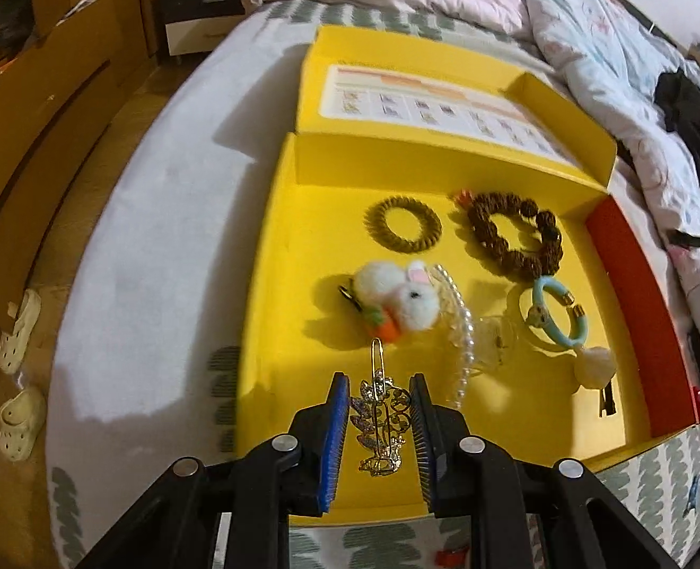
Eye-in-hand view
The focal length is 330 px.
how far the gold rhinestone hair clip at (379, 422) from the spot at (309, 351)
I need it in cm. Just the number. 9.3
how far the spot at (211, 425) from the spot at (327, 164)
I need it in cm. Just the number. 21.0
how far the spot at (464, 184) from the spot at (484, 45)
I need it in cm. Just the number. 49.1
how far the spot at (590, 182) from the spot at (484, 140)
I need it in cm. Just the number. 12.6
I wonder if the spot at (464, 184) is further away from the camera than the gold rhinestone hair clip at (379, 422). yes
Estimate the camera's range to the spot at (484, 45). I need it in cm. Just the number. 49.7
